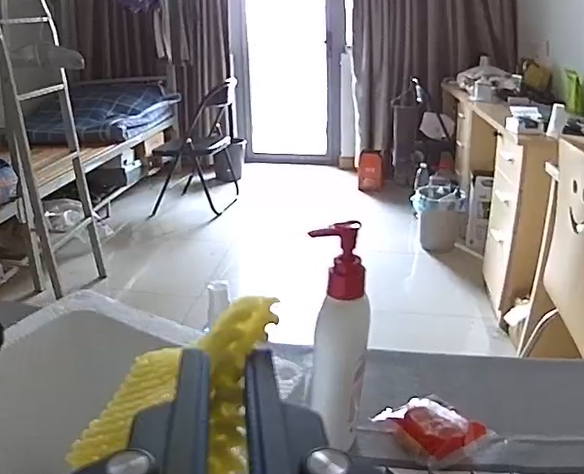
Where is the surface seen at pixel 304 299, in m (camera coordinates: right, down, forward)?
(0.054, 0.259, 2.146)

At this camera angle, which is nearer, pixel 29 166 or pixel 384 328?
pixel 29 166

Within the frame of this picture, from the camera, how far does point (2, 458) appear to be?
26.0 cm

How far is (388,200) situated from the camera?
3.260 metres

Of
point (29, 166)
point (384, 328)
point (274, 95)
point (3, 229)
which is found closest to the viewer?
point (29, 166)

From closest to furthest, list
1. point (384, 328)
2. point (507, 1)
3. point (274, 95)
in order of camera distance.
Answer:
point (384, 328) → point (507, 1) → point (274, 95)

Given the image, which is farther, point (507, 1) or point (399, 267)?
point (507, 1)

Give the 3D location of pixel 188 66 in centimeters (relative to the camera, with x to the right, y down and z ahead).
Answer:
(-74.0, -126.1, 362.6)

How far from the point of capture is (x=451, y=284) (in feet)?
7.408

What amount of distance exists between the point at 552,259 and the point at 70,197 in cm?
235.8

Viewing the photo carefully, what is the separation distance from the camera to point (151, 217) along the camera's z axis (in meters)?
2.982

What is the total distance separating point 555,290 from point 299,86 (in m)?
2.932

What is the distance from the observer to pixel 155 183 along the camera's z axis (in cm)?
350.1

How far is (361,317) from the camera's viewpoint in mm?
356

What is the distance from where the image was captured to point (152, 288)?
219.8 centimetres

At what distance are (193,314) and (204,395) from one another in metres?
1.968

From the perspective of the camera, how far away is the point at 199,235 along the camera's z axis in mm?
2726

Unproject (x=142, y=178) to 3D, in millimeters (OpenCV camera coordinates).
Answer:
(-1046, -411, 3525)

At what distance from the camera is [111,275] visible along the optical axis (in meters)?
2.301

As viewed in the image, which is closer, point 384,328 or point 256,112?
point 384,328

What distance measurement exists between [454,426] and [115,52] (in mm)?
3967

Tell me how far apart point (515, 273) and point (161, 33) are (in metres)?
2.678

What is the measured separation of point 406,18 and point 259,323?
12.055 feet
